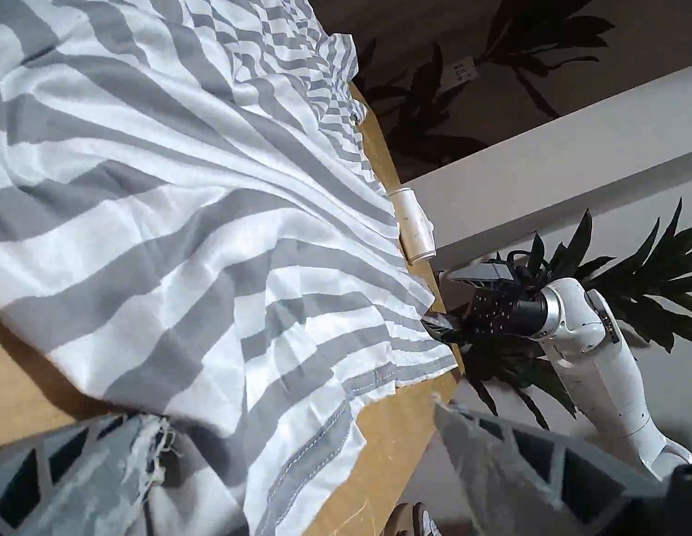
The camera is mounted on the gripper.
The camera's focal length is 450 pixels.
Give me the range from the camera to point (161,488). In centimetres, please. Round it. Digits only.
10
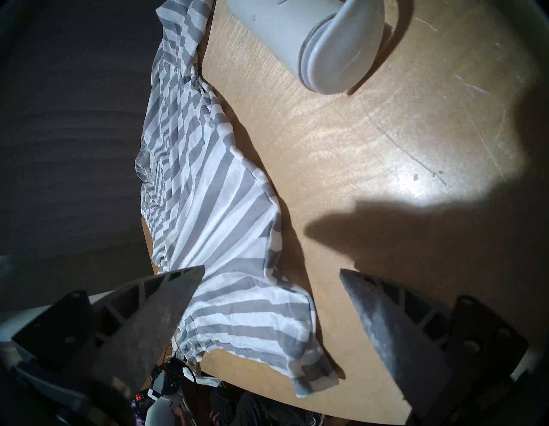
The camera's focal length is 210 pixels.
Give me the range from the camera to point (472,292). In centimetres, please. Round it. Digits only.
8
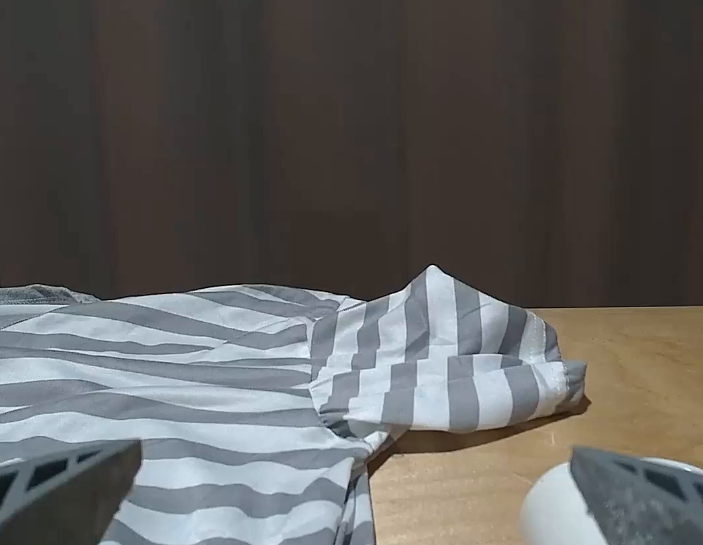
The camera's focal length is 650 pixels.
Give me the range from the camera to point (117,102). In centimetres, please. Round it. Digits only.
101
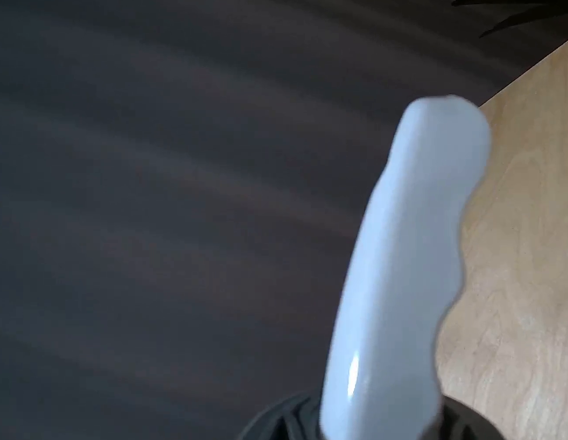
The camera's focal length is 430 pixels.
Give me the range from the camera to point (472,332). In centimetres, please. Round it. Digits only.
23
